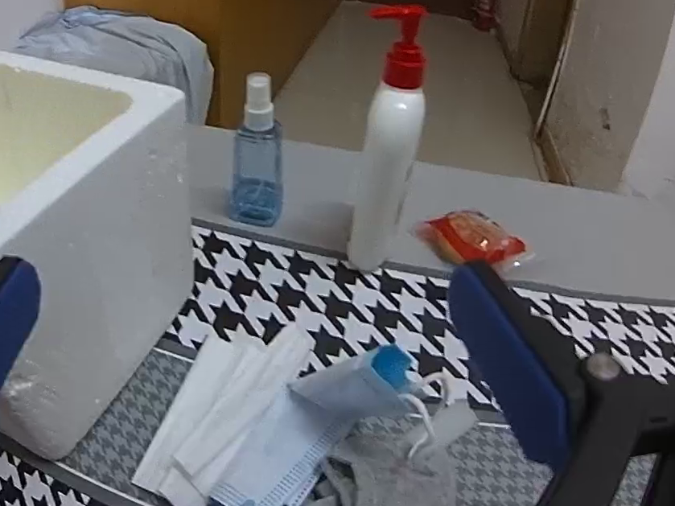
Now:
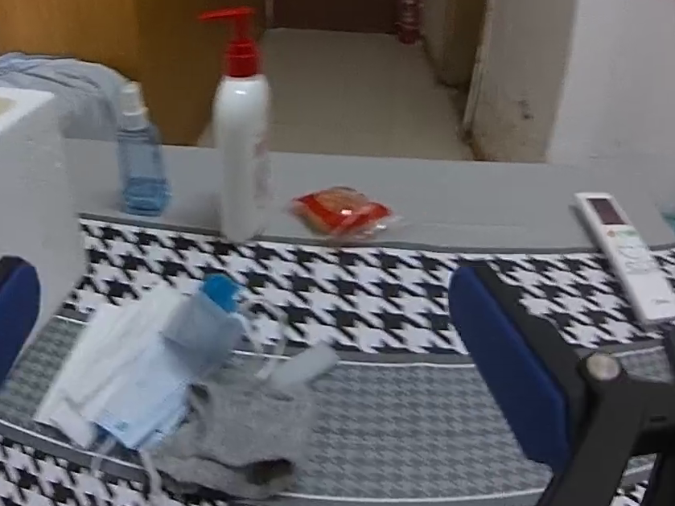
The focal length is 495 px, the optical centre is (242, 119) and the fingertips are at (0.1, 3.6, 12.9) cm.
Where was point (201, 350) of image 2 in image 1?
[337, 411]
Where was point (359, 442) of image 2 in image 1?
out of view
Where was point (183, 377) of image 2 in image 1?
[313, 441]
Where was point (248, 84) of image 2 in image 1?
[410, 97]
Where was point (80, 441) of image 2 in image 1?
out of view
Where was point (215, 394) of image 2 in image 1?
[359, 472]
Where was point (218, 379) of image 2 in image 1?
[357, 448]
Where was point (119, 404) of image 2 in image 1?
[242, 474]
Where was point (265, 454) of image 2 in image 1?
out of view
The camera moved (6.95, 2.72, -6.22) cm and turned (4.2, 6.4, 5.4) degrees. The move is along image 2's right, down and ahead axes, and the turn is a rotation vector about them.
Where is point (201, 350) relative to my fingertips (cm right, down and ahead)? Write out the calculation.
Match in image 1: (337, 411)
Lens distortion: too large to triangulate
Estimated depth ≈ 29.4 cm
Right of the camera ≈ -2.7 cm
Down from the camera ≈ 14.9 cm
From the fingertips = (right, down, depth) − fingertips = (-2.7, 14.9, 29.4) − (0.1, 3.6, 12.9) = (-2.8, 11.3, 16.5) cm
If I closed now, would that point be between the fingertips? no
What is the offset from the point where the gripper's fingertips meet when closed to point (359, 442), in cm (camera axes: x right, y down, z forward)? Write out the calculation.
Match in image 1: out of view, so can't triangulate
Estimated depth ≈ 24.3 cm
Right of the camera ≈ 7.0 cm
Down from the camera ≈ 19.2 cm
From the fingertips = (right, down, depth) − fingertips = (7.0, 19.2, 24.3) − (0.1, 3.6, 12.9) = (6.9, 15.6, 11.4) cm
If I closed now, would that point be between the fingertips? no
